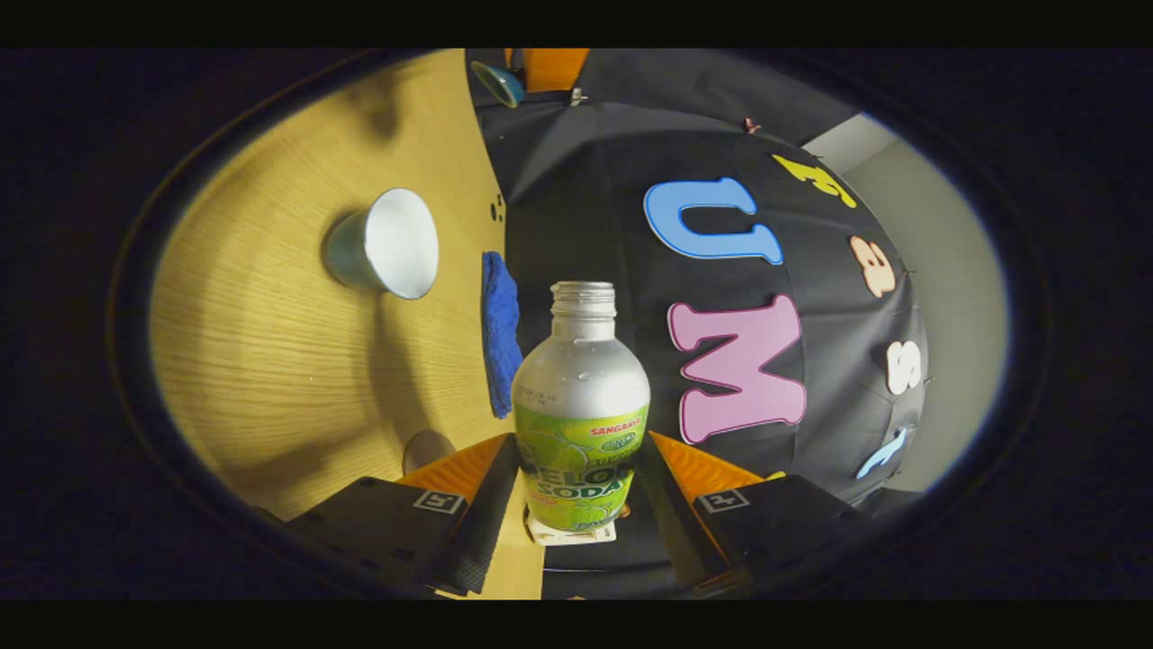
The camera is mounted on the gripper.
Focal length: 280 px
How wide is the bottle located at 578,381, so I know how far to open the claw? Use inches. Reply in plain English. The breadth of the bottle located at 578,381 is about 2.3 inches.
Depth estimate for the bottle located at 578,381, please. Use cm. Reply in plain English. The bottle located at 578,381 sits 10.5 centimeters from the camera.
